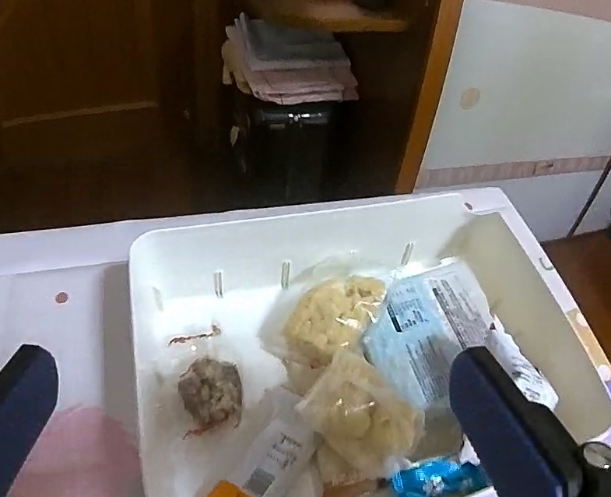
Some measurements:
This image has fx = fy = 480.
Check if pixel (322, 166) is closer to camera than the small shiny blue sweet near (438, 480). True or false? False.
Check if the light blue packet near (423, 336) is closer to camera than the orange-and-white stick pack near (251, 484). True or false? False.
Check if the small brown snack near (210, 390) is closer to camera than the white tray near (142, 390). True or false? False.
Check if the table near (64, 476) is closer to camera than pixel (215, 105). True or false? True.
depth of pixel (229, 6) Somewhere near 48.7 inches.
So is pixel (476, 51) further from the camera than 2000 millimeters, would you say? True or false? False.
